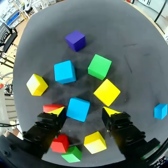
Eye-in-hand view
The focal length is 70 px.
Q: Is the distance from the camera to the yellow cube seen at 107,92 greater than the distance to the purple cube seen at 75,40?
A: no
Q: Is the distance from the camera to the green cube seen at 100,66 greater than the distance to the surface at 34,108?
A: no
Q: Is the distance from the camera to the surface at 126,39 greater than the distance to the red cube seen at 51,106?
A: yes
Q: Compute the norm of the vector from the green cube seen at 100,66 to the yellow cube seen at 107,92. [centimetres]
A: 4.0
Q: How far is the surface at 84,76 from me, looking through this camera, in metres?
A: 0.140
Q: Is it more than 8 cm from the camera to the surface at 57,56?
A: yes
